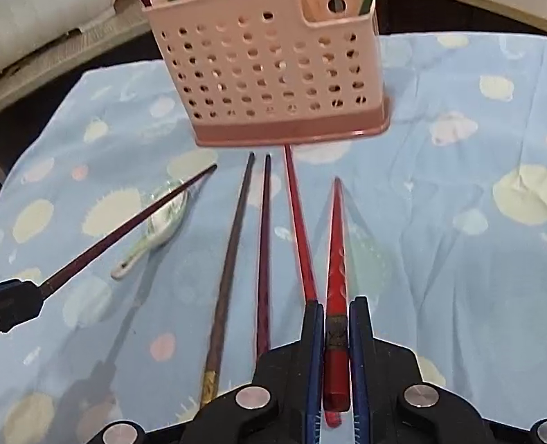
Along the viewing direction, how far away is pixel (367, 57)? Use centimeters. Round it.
About 31 centimeters from the camera.
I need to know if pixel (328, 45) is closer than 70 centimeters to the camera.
yes
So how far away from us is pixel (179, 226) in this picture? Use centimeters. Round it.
I'd say 33 centimeters.
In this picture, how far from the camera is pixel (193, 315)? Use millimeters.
270 millimeters from the camera.
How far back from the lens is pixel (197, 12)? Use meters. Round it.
Approximately 0.30 meters.
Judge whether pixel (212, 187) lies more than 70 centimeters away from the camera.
no
